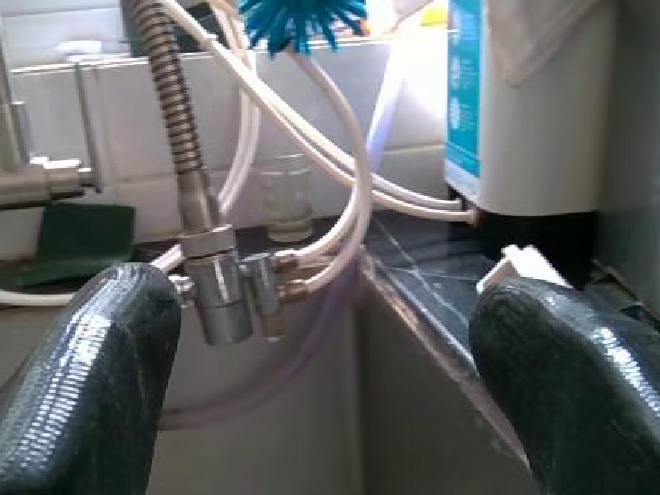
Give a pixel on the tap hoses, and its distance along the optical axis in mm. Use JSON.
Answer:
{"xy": [203, 183], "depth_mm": 254}

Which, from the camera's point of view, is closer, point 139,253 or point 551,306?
point 551,306

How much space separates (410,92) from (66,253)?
0.823 ft

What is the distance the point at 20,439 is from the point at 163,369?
0.036m

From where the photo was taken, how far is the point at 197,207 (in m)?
0.253

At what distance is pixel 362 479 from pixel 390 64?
296 mm

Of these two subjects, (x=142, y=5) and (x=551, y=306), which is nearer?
(x=551, y=306)

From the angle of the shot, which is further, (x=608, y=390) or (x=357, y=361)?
(x=357, y=361)

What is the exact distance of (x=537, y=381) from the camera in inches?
3.41

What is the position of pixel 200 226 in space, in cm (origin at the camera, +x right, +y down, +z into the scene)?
(-5.5, -0.9, 25.4)

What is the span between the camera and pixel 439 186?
44.0 cm

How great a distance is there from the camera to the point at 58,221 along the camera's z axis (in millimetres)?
395

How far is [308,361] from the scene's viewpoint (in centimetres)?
42.2

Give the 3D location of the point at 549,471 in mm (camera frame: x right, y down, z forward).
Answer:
(29, 30, 83)

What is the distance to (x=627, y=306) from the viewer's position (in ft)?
0.894

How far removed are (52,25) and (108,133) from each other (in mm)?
125

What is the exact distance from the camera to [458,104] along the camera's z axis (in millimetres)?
381

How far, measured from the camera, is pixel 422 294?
0.320m
